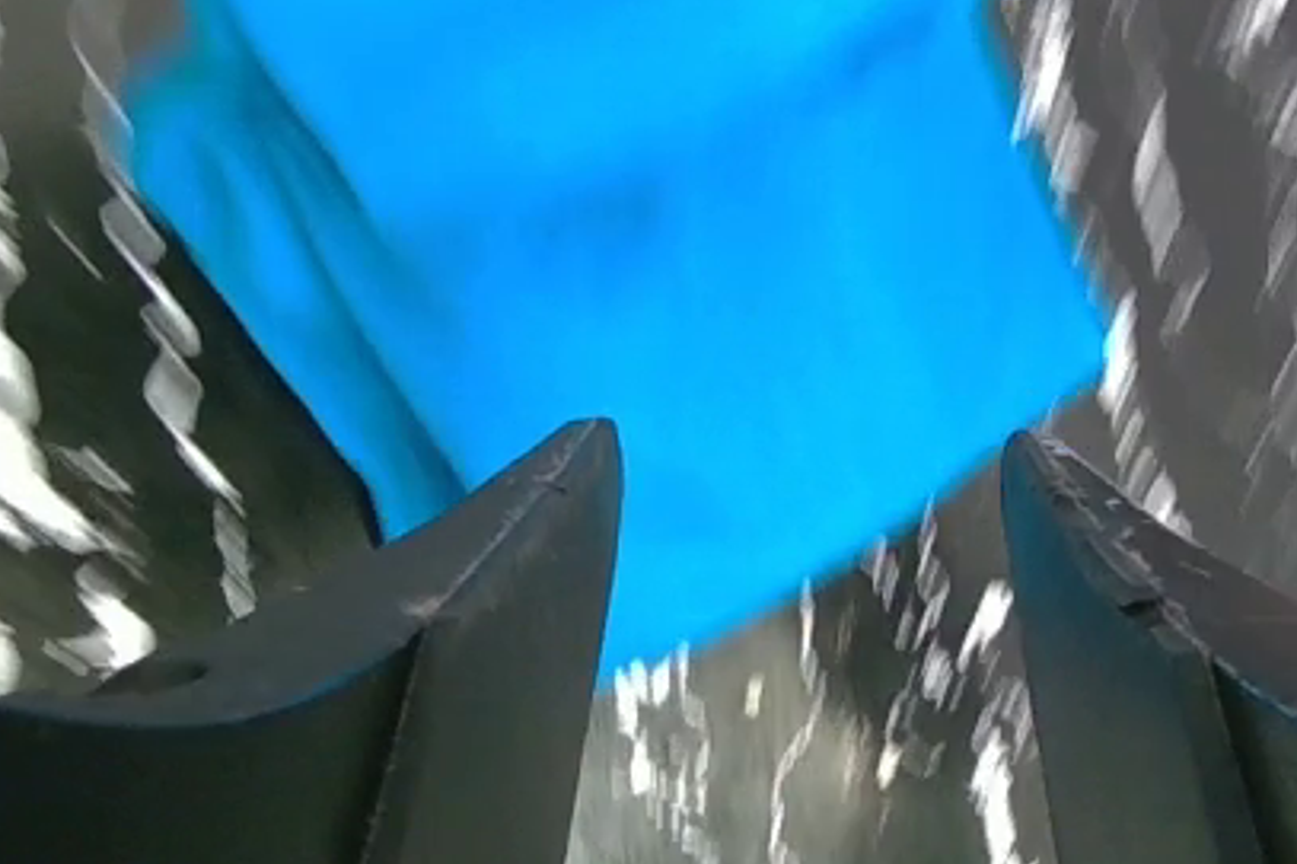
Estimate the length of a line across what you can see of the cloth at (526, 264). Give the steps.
Real size: about 22.0 cm
Endpoints: (242, 323), (1032, 162)
Apparent size = sqrt((1032 - 242)^2 + (323 - 162)^2) = 806 px
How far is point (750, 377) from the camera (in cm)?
31.9
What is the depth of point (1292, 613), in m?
0.092
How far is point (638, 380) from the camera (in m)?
0.299
